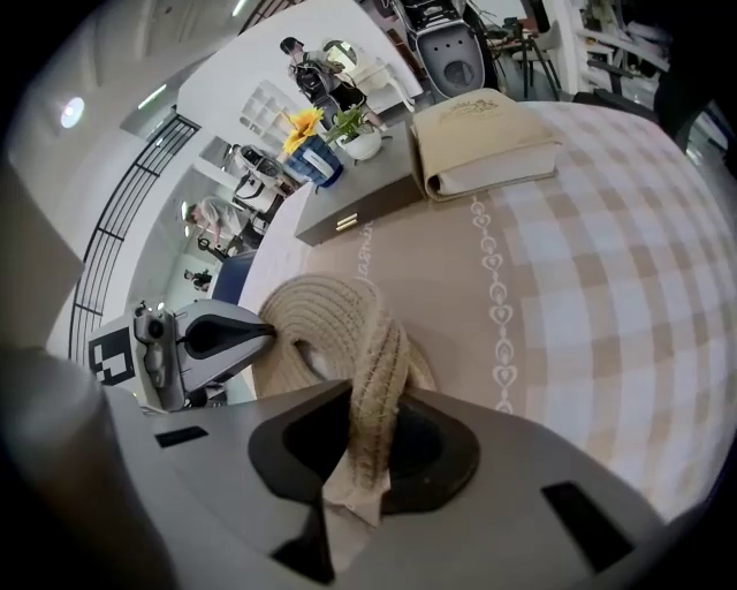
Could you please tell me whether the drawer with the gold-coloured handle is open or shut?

Shut.

Distance of the grey box near x=358, y=202 relative to point x=324, y=179? No need to be exact. Spell it out.

Eleven centimetres

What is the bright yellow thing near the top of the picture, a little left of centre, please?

It is a yellow flower, standing in a blue container.

Give me the difference in range between the grey box near x=358, y=202 and point x=445, y=349, the first being farther. No need to be exact. Spell it out.

Eight centimetres

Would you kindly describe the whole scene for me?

A gripper is holding the edge of a woven, straw-coloured item over a table with a beige and white checked cloth, and a second gripper is on the left. A tan book-like object, a grey box and two potted plants or flowers are on the far side of the table. Behind them is a bright white room with people, chairs and a railing.

